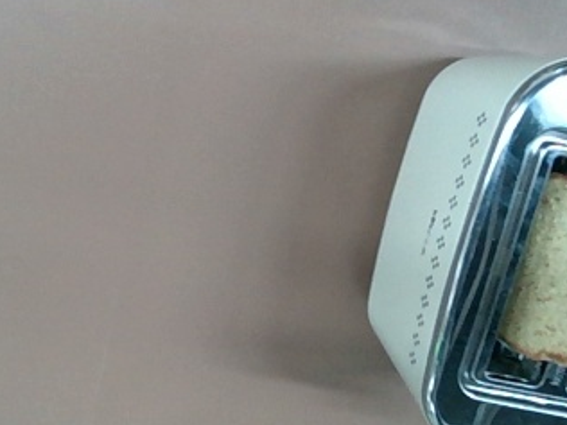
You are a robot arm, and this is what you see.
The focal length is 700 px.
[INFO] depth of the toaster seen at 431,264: 46.2 cm
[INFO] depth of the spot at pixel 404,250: 51.8 cm
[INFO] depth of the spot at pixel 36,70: 53.4 cm
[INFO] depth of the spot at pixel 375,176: 58.4 cm
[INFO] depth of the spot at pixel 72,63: 53.6 cm
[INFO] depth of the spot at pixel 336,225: 58.9 cm
